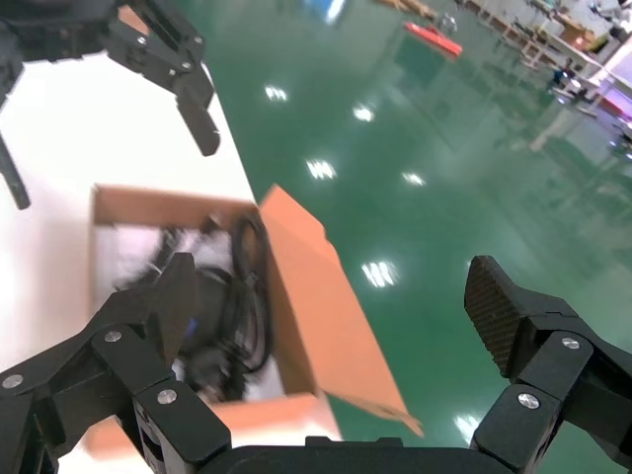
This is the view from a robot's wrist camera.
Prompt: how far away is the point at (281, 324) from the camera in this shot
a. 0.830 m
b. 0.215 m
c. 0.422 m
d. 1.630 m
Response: c. 0.422 m

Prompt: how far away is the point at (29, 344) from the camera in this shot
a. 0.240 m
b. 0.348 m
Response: b. 0.348 m

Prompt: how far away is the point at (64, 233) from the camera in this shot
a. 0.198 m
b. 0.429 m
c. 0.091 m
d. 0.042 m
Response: b. 0.429 m

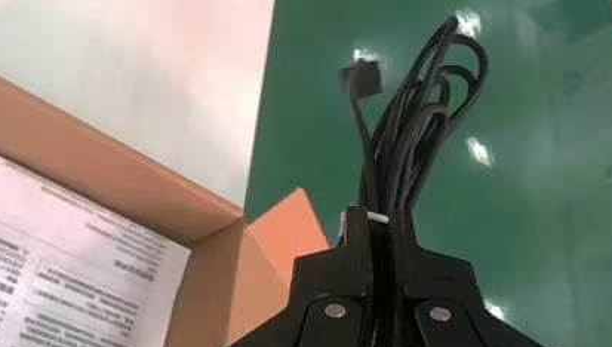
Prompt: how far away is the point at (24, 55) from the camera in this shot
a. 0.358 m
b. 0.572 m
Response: a. 0.358 m

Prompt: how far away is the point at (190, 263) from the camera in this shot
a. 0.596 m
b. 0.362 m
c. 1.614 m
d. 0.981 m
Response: b. 0.362 m

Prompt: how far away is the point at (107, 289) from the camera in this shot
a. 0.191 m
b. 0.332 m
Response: b. 0.332 m

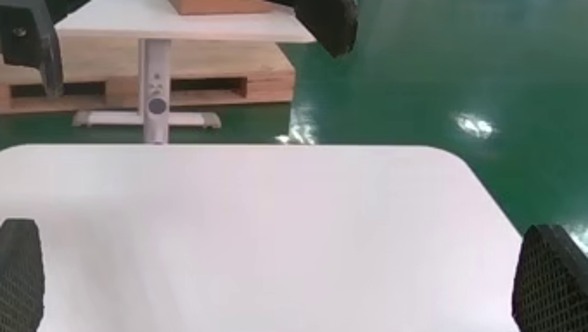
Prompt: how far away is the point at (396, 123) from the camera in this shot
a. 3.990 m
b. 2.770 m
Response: b. 2.770 m

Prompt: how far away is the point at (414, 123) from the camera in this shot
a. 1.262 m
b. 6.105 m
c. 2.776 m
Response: c. 2.776 m

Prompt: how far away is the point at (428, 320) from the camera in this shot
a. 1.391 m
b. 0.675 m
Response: b. 0.675 m

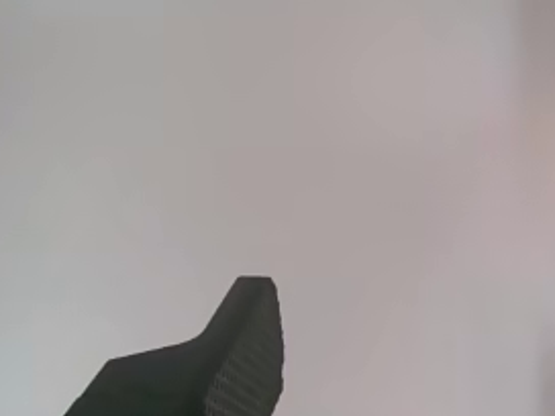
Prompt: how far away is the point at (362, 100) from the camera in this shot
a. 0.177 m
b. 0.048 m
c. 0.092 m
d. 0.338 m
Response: d. 0.338 m

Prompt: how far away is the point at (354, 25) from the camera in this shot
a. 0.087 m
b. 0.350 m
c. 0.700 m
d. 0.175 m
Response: b. 0.350 m

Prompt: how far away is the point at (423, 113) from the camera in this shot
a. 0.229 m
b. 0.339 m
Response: b. 0.339 m

